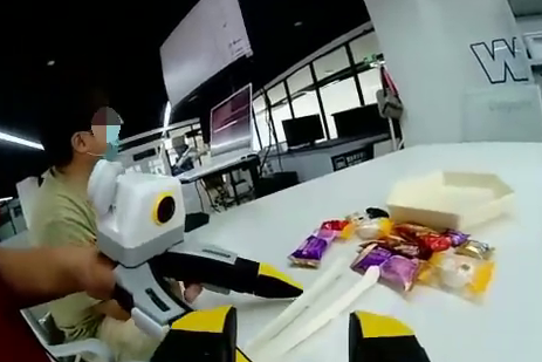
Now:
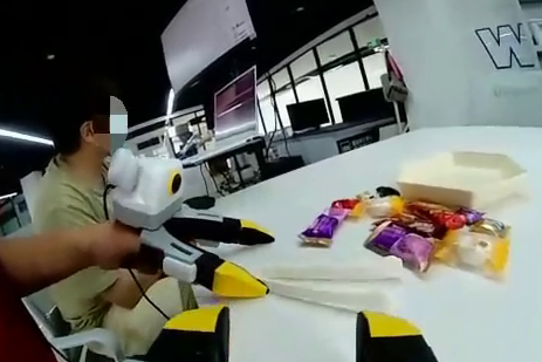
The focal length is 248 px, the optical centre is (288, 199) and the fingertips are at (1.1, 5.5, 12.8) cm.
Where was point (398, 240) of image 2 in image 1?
[383, 262]
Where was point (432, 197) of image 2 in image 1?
[419, 219]
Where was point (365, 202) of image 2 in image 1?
[354, 223]
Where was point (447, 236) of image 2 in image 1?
[432, 257]
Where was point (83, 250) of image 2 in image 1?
[71, 273]
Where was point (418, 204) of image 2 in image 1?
[405, 226]
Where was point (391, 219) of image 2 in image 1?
[378, 242]
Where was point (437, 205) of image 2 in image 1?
[423, 227]
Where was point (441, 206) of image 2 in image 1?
[428, 229]
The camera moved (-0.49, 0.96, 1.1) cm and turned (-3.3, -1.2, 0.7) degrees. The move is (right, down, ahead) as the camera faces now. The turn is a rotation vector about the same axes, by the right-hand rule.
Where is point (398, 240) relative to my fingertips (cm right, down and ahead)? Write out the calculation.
Same point in image 1: (383, 262)
Lens distortion: too large to triangulate
Estimated depth ≈ 20.9 cm
Right of the camera ≈ 10.0 cm
Down from the camera ≈ 3.7 cm
Offset = (right, down, depth) - fingertips = (10.0, 3.7, 20.9) - (1.1, 5.5, 12.8) = (8.9, -1.8, 8.1) cm
Would the fingertips close on that exact spot? no
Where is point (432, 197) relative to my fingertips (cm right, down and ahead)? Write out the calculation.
Same point in image 1: (419, 219)
Lens distortion: too large to triangulate
Estimated depth ≈ 27.2 cm
Right of the camera ≈ 17.9 cm
Down from the camera ≈ -0.3 cm
Offset = (right, down, depth) - fingertips = (17.9, -0.3, 27.2) - (1.1, 5.5, 12.8) = (16.8, -5.8, 14.4) cm
Would the fingertips close on that exact spot? no
